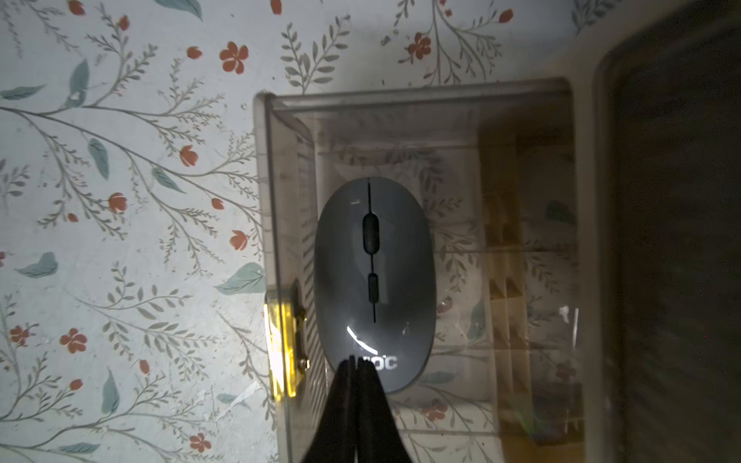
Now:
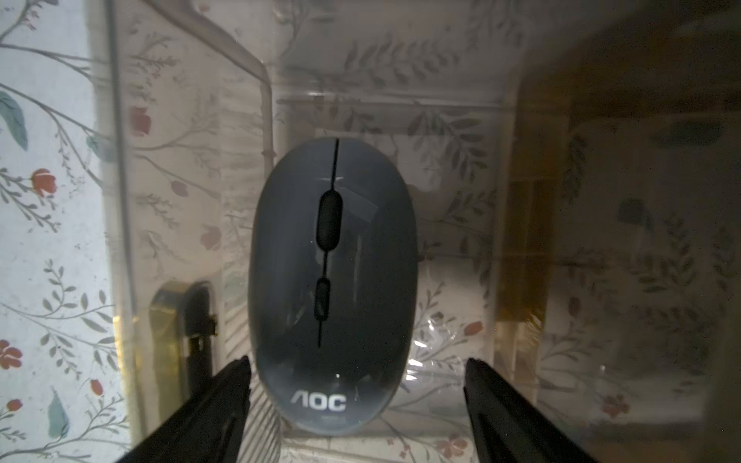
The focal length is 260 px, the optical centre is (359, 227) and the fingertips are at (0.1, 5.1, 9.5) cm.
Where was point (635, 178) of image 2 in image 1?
[557, 186]
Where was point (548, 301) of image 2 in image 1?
[524, 281]
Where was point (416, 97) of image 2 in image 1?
[396, 144]
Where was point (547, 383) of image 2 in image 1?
[536, 344]
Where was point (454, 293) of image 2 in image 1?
[450, 279]
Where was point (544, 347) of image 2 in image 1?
[527, 317]
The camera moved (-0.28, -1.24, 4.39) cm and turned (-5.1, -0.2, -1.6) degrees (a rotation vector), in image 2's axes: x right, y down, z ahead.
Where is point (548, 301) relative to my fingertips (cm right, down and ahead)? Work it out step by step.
In image 1: (524, 281)
Lens distortion: small
Corrected for the turn = (524, 281) rotated by (5.1, 0.2, 1.6) degrees = (522, 262)
Disparity in y = 262 - 301 = -39 px
Pixels from centre = 262 - 227 = 35 px
Depth = (focal length · move down - pixels from centre · move ahead) / disparity = (260 · (-1.24) - 35 · 4.39) / (-39) = (-322.4 - 153.65) / (-39) = -476.05 / (-39) = 12.2 cm
Right of the camera ≈ 8.9 cm
Down from the camera ≈ 3.3 cm
From the fingertips = (right, down, depth) - fingertips = (8.9, 3.3, 12.2) - (0.1, 5.1, 9.5) = (8.8, -1.8, 2.7) cm
Is that point where the fingertips would close? no
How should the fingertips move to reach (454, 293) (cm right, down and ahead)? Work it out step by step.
In image 1: (450, 279)
Lens distortion: small
Corrected for the turn = (450, 279) rotated by (5.1, 0.2, 1.6) degrees = (449, 258)
Disparity in y = 258 - 293 = -35 px
Pixels from centre = 258 - 227 = 31 px
Depth = (focal length · move down - pixels from centre · move ahead) / disparity = (260 · (-1.24) - 31 · 4.39) / (-35) = (-322.4 - 136.09) / (-35) = -458.49 / (-35) = 13.1 cm
Right of the camera ≈ 4.8 cm
Down from the camera ≈ 3.1 cm
From the fingertips = (right, down, depth) - fingertips = (4.8, 3.1, 13.1) - (0.1, 5.1, 9.5) = (4.7, -2.0, 3.6) cm
Is that point where the fingertips would close? no
